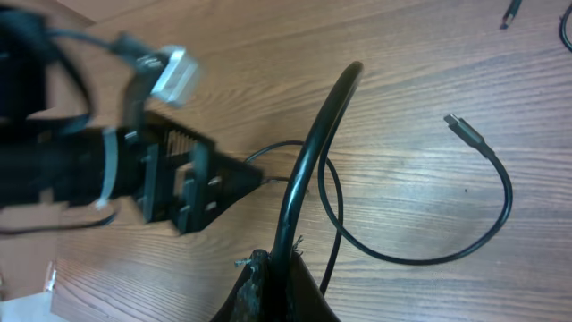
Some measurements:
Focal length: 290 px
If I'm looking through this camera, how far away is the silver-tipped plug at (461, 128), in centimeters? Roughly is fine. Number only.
38
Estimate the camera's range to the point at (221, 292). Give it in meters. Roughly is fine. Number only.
0.53
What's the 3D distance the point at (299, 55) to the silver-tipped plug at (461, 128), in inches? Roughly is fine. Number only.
11
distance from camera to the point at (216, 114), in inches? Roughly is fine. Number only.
23
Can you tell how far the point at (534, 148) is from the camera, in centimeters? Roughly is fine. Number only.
35
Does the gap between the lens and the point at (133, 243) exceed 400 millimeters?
yes
